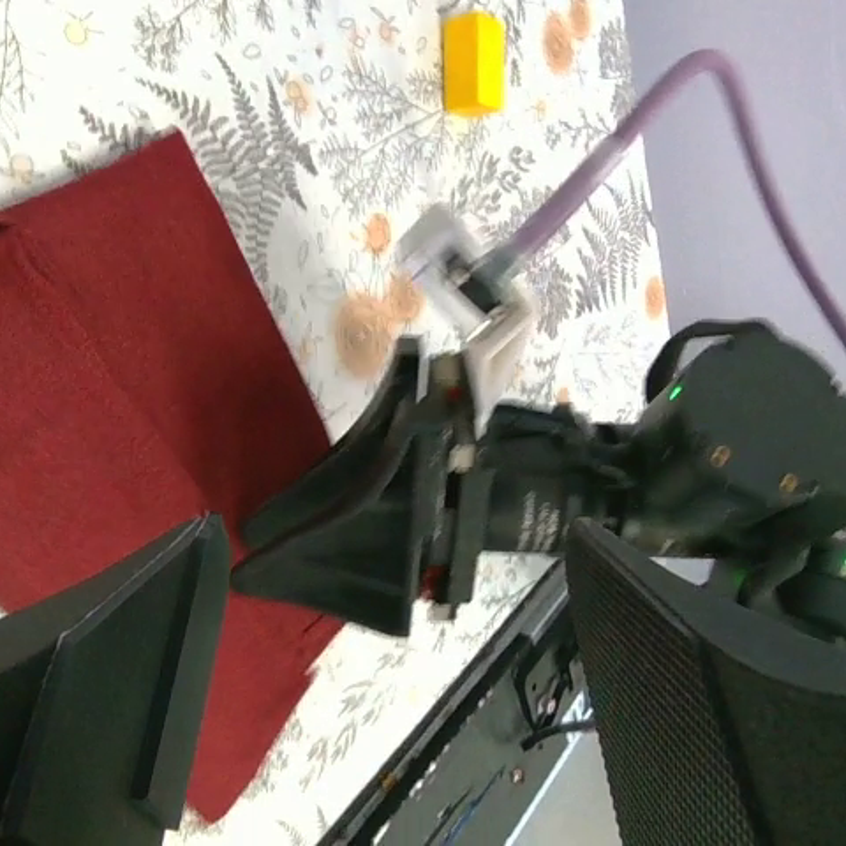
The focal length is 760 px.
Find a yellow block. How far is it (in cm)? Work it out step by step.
Location: (473, 39)
Opposite edges: (443, 64), (504, 64)
Size in the image = 504 - 443 = 61 px
True size ~ 3.5 cm
Depth = focal length * true size / size in the image = 760 * 3.5 / 61 = 43.6 cm
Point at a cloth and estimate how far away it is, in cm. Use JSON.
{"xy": [43, 392], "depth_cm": 27.2}
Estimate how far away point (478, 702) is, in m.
0.511
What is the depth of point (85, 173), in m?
0.288
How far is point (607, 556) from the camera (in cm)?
12.0
